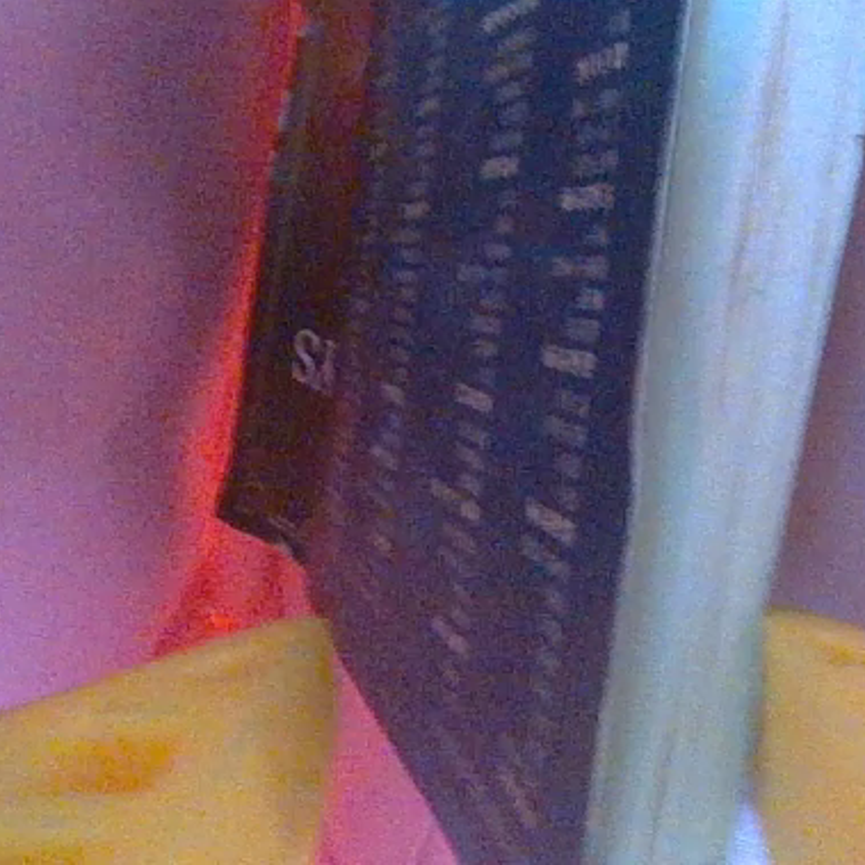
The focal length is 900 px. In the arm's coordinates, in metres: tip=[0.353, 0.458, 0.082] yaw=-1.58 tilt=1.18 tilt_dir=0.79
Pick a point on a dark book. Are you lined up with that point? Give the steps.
Dark book: pixel (516, 343)
Spot straight below the gripper: (543, 659)
Error right in the image ≈ -0.002 m
Error up in the image ≈ 0.034 m
Image right, in the arm's axes = (cos(yaw), sin(yaw)) = (cos(-1.58), sin(-1.58)) = (-0.009, -1.000)
Image up, in the arm's axes = (-sin(yaw), cos(yaw)) = (1.000, -0.009)
Move = error right · image right + error up · image up = -0.002 · (-0.009, -1.000) + 0.034 · (1.000, -0.009) = (0.034, 0.002) m
Target = tip + move = (0.353, 0.458) + (0.034, 0.002) = (0.387, 0.460) m
Length of the move = √(0.034² + 0.002²) = 0.034 m
Lined up (within 0.02 m)? 0.034 ≥ 0.02, so no
